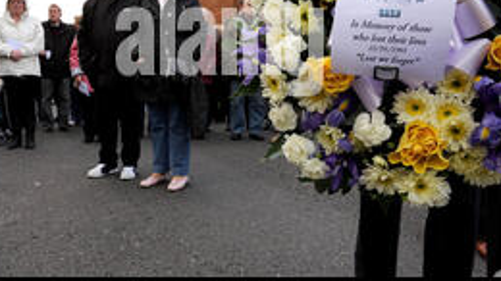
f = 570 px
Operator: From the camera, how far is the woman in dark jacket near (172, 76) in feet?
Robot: 13.0 feet from the camera.
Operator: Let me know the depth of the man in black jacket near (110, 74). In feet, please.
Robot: Depth: 13.9 feet.
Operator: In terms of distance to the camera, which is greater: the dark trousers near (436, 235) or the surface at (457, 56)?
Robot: The dark trousers near (436, 235) is more distant.
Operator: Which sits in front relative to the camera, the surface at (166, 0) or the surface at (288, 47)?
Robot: The surface at (288, 47) is the nearer one.
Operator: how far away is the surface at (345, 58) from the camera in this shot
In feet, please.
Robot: It's roughly 5.3 feet from the lens.
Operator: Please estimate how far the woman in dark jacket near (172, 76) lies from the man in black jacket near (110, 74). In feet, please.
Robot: Best guess: 1.9 feet.
